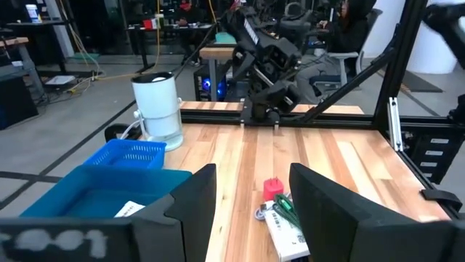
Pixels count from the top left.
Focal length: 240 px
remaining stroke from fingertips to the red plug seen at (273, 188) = 29.5 cm
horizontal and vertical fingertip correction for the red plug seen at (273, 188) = right: 6.5 cm / down: 19.9 cm
